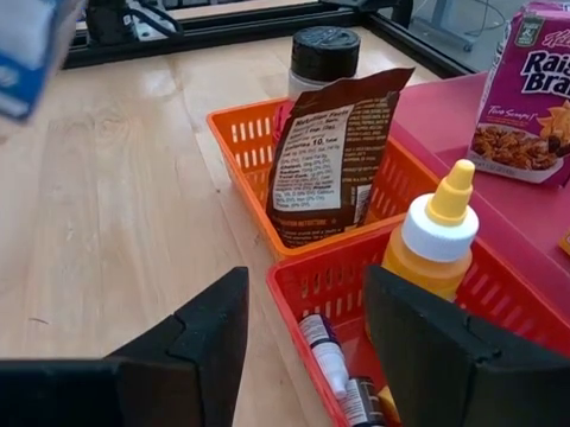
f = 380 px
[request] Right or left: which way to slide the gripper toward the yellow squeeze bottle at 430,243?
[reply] right
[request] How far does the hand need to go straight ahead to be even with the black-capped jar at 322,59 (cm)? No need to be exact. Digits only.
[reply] 16
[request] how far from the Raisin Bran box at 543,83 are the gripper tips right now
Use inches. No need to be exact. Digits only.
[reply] 10
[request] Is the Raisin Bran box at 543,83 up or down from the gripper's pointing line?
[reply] up
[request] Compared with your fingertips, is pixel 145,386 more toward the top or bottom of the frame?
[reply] bottom
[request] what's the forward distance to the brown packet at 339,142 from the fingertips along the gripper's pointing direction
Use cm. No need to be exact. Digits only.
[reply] 11
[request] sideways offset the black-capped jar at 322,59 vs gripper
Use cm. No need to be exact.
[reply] right: 2
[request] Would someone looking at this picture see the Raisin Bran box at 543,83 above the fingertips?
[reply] yes
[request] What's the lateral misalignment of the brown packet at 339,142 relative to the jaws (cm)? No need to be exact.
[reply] right: 3
